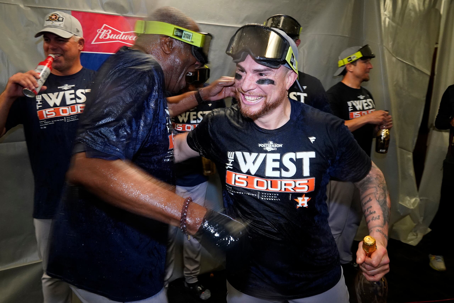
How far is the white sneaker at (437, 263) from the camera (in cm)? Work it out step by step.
Edges: (429, 263), (444, 263)
Physical size across the view ~ 19.6 cm
Apparent size = 444 - 429 = 15 px
Focal length ~ 330 px
Distance from the camera = focal length * physical size / apparent size = 330 * 19.6 / 15 = 431.2 cm
